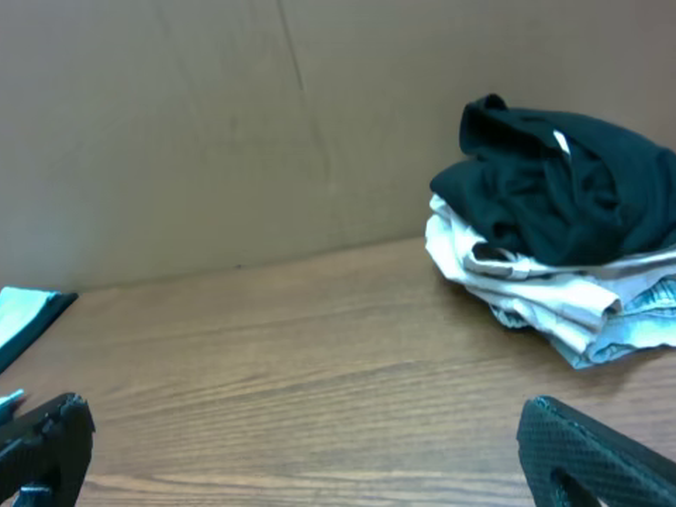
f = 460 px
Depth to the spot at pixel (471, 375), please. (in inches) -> 16.7 in
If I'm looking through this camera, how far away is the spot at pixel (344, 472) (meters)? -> 0.366 m
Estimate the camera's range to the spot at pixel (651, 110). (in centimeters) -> 55.9 cm
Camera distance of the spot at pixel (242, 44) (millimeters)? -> 536 mm
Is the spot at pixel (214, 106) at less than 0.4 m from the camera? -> No
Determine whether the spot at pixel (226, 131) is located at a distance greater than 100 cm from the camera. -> No
